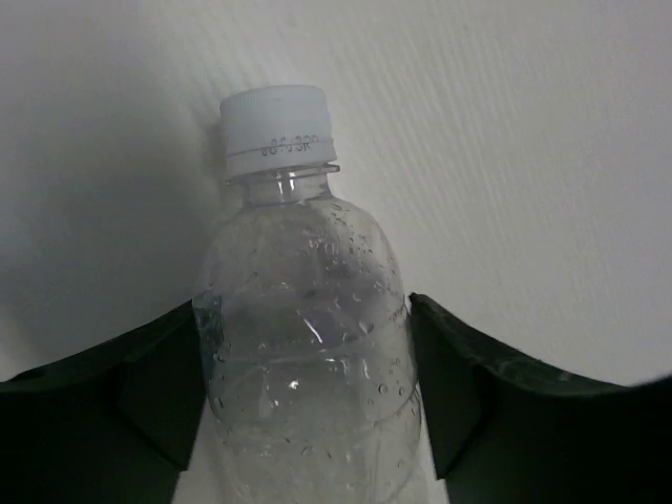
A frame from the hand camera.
[request] I need to know which is nearer the camera, the spot at pixel (169, 273) or the spot at pixel (477, 450). Tell me briefly.
[reply] The spot at pixel (477, 450) sits closer.
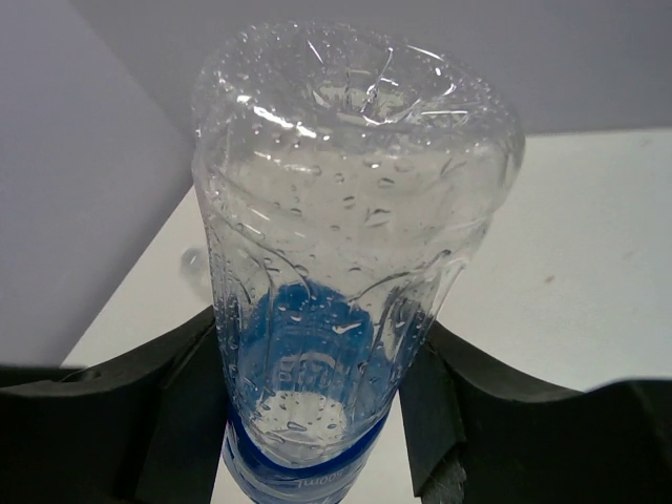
[request] I need to know which is nearer the camera, the spot at pixel (410, 385) or the spot at pixel (48, 362). Tell me briefly.
[reply] The spot at pixel (410, 385) sits closer.
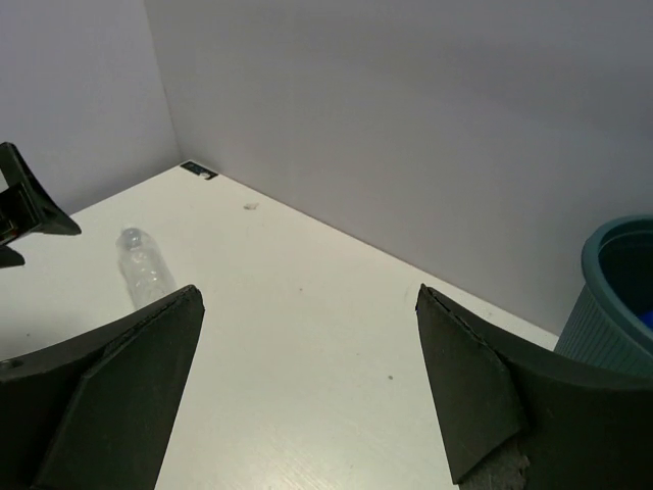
[request] I need to know which is nearer the camera, the spot at pixel (630, 191) or the spot at pixel (212, 153). Tell me briefly.
[reply] The spot at pixel (630, 191) sits closer.
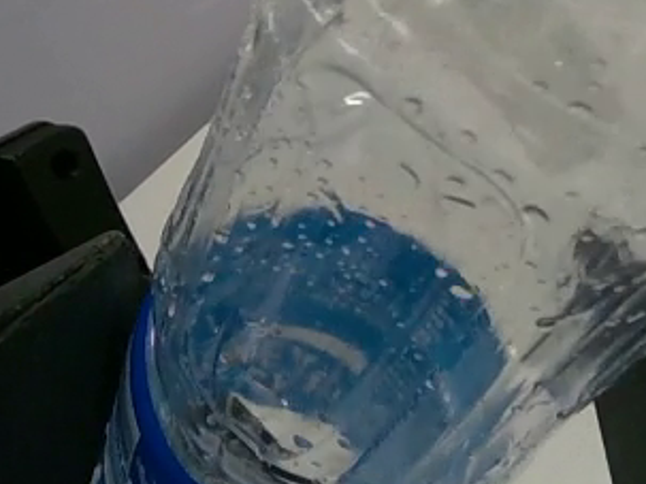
[request] I need to know which is nearer the camera, the spot at pixel (47, 465) or the spot at pixel (45, 220). Tell me briefly.
[reply] The spot at pixel (47, 465) sits closer.
